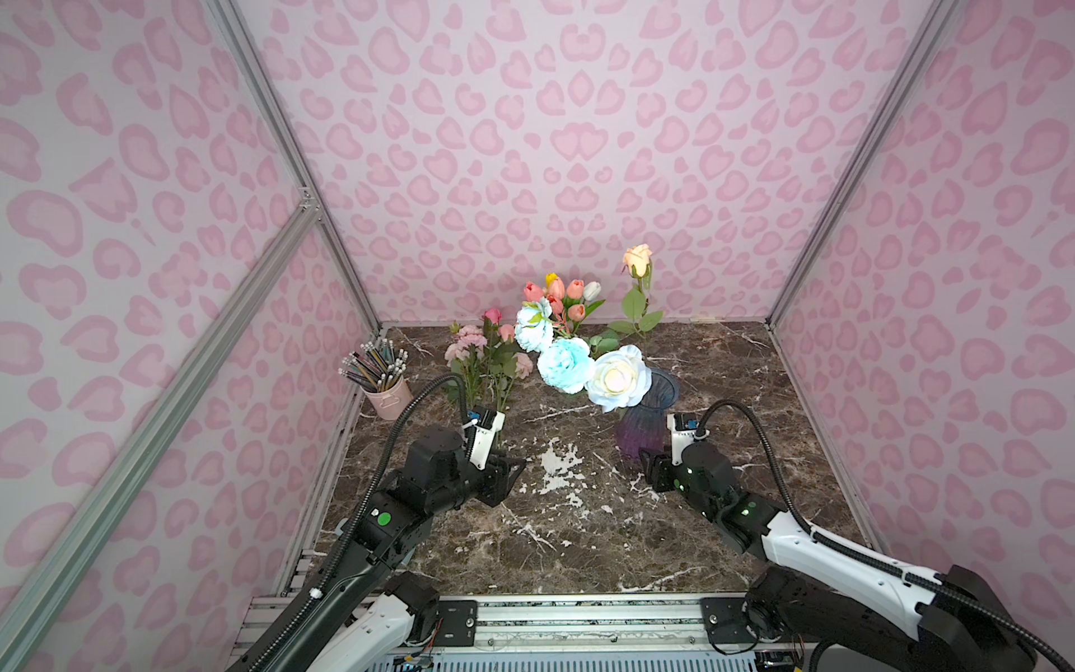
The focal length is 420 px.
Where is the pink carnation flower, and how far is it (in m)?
(470, 335), 1.067 m
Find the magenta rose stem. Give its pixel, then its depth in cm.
(491, 358), 110.8 cm
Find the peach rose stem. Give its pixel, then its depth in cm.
(637, 259), 73.9 cm
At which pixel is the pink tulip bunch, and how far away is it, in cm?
(571, 304), 83.1 cm
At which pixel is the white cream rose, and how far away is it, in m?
(618, 379), 0.553 m
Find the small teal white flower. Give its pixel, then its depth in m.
(534, 326), 0.523 m
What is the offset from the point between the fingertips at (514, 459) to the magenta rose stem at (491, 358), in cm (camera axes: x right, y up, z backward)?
-9.6, 17.7, -37.4
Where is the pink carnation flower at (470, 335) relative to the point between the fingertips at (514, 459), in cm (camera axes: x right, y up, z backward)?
-14.3, 23.4, -33.3
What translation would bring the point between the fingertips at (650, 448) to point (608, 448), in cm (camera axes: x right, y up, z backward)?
-6.7, -2.7, -12.6
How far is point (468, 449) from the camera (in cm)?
68.7
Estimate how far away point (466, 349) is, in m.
1.083
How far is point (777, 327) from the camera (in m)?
1.270
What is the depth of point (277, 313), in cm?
86.7
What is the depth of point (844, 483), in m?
0.965
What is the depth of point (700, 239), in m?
1.067
